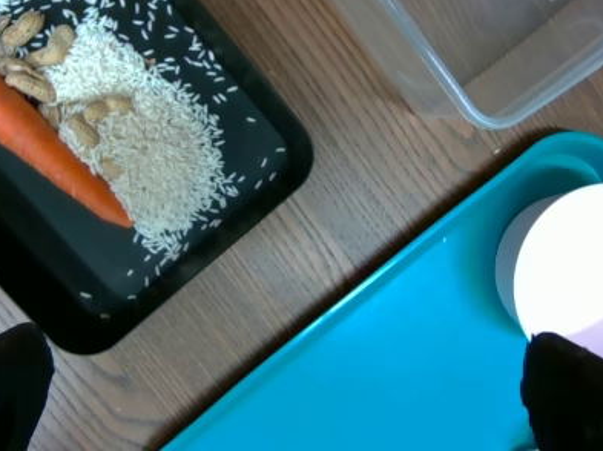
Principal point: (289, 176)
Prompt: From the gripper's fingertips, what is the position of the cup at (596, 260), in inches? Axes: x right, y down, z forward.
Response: (8.2, 0.9, 9.3)

